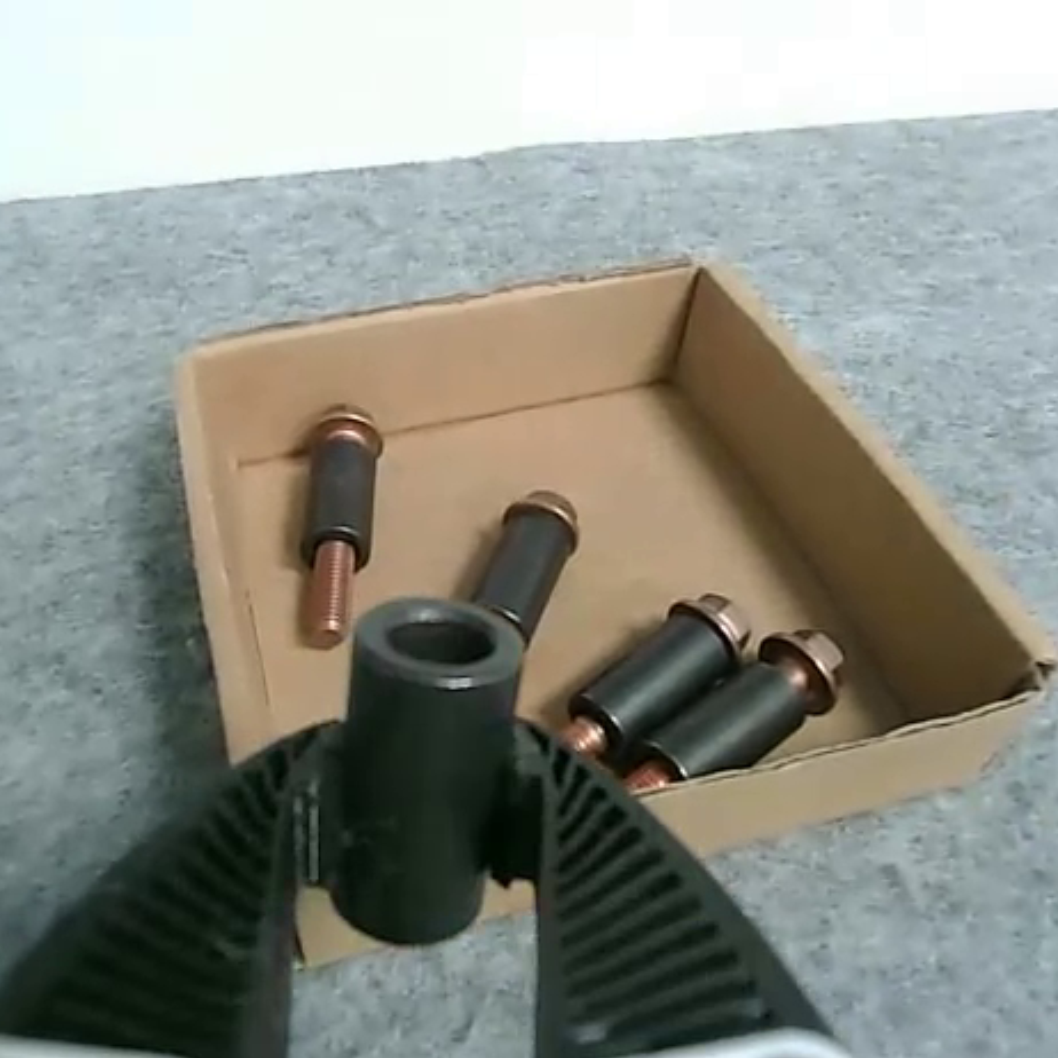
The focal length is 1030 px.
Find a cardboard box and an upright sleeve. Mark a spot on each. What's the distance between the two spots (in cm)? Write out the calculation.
Cardboard box: pixel (816, 507), depth ≈ 25.9 cm
Upright sleeve: pixel (427, 759), depth ≈ 11.1 cm
Offset in the image plane ≈ 9.6 cm
Depth offset = 25.9 − 11.1 = 14.8 cm
Distance = √(offset in the image plane² + depth offset²) = √(9.6² + 14.8²) = 17.6 cm
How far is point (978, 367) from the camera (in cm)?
32.5
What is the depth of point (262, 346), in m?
0.269
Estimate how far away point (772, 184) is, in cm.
41.1
